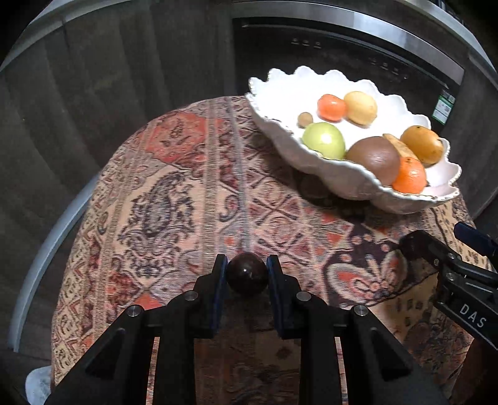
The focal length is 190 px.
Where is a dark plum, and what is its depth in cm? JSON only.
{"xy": [247, 276], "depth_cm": 10.6}
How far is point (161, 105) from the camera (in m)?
0.360
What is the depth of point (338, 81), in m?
0.249
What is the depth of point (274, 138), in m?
0.149
